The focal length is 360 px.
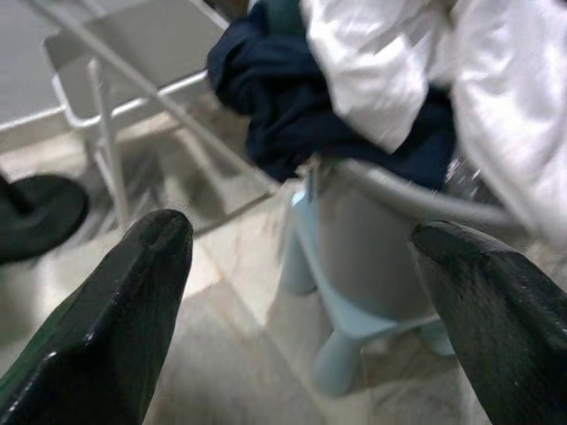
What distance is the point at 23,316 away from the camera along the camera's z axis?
2.879ft

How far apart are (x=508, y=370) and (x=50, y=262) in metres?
1.123

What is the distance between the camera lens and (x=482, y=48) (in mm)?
283

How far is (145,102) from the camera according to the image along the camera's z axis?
0.681m

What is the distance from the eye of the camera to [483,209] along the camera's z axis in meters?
0.280

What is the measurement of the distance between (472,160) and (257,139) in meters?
0.200

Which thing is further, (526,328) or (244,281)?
(244,281)

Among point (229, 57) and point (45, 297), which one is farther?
point (45, 297)

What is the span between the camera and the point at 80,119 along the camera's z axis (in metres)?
0.670

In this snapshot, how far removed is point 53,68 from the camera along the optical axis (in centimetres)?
77.3

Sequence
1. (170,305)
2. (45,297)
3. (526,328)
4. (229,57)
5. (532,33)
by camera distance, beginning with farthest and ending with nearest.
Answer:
1. (45,297)
2. (229,57)
3. (532,33)
4. (170,305)
5. (526,328)

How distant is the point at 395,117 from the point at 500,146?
3.17 inches

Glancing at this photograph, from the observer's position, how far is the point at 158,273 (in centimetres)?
7.3

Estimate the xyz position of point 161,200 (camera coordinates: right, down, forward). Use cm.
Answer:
(-37.6, -4.0, 108.2)

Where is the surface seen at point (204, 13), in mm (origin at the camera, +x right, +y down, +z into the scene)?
(-205, -495, 889)

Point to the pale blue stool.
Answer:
(354, 324)

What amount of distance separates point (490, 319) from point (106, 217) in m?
1.127

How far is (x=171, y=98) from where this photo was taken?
0.716 metres

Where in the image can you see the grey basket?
(371, 239)
